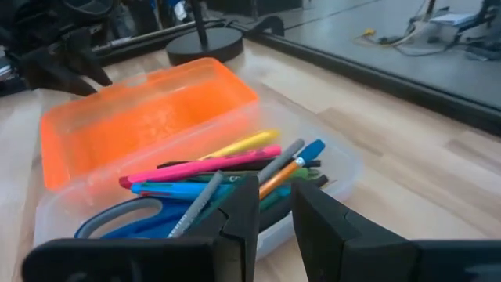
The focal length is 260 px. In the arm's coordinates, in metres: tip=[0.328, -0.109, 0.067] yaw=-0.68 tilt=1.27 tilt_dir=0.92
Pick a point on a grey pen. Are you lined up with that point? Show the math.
Grey pen: at (189, 218)
Spot straight below the gripper: (281, 279)
Error right in the picture ~ -0.060 m
Error up in the picture ~ 0.031 m
Picture right, in the arm's axes = (cos(yaw), sin(yaw)) = (cos(-0.68), sin(-0.68)) = (0.778, -0.629)
Picture up, in the arm's axes = (-sin(yaw), cos(yaw)) = (0.629, 0.778)
Move = error right * picture right + error up * picture up = -0.060 * (0.778, -0.629) + 0.031 * (0.629, 0.778) = (-0.027, 0.062) m
Goal = tip + move = (0.328, -0.109) + (-0.027, 0.062) = (0.301, -0.047) m
Length of the move = sqrt((-0.027)**2 + 0.062**2) = 0.068 m
Lined up (within 0.02 m)? 0.068 >= 0.02, so no
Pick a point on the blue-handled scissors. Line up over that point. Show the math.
Blue-handled scissors: at (153, 227)
Spot straight below the gripper: (281, 279)
Error right in the picture ~ -0.090 m
Error up in the picture ~ 0.034 m
Picture right, in the arm's axes = (cos(yaw), sin(yaw)) = (cos(-0.68), sin(-0.68)) = (0.778, -0.629)
Picture up, in the arm's axes = (-sin(yaw), cos(yaw)) = (0.629, 0.778)
Move = error right * picture right + error up * picture up = -0.090 * (0.778, -0.629) + 0.034 * (0.629, 0.778) = (-0.049, 0.083) m
Goal = tip + move = (0.328, -0.109) + (-0.049, 0.083) = (0.279, -0.026) m
Length of the move = sqrt((-0.049)**2 + 0.083**2) = 0.096 m
Lined up before moving (within 0.02 m)? 0.096 >= 0.02, so no
